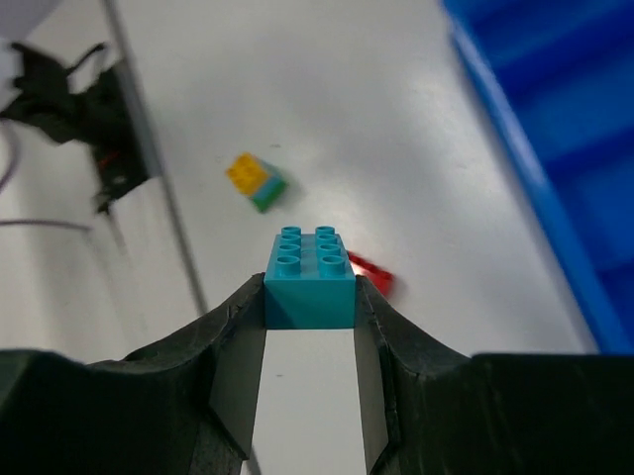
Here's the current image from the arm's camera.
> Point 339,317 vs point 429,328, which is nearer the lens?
Point 339,317
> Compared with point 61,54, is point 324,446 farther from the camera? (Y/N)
N
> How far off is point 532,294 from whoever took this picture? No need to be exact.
321 mm
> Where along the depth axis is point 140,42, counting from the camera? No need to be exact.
567 mm
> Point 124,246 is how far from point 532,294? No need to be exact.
492 mm
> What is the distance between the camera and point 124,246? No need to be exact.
527 mm
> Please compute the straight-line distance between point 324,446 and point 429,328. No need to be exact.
159 mm
